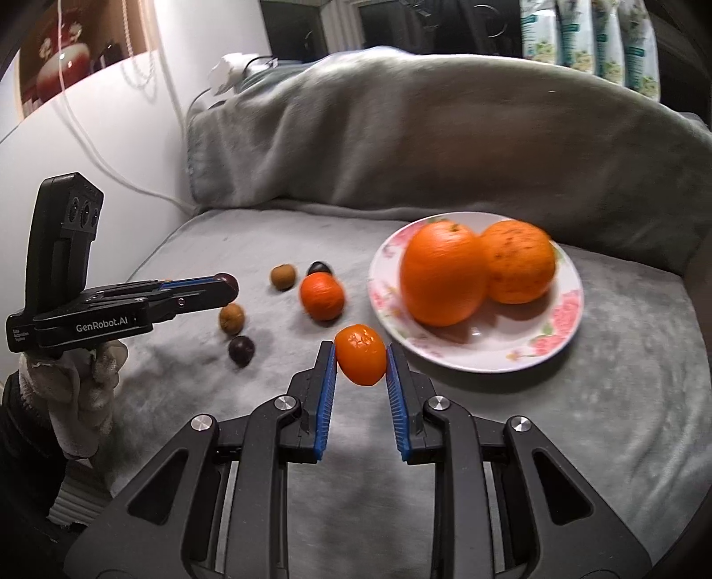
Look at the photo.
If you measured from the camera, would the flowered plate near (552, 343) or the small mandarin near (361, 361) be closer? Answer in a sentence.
It looks like the small mandarin is nearer.
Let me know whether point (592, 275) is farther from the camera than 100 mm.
yes
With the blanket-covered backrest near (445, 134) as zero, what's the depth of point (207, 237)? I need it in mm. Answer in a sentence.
Point (207, 237) is farther by 163 mm.
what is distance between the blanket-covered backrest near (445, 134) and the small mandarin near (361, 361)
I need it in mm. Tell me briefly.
About 235 mm apart.
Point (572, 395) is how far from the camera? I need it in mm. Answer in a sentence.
That's 134 mm.
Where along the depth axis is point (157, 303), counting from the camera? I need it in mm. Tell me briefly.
Somewhere near 128 mm.
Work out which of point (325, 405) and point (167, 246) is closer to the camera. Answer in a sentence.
Point (325, 405) sits closer.
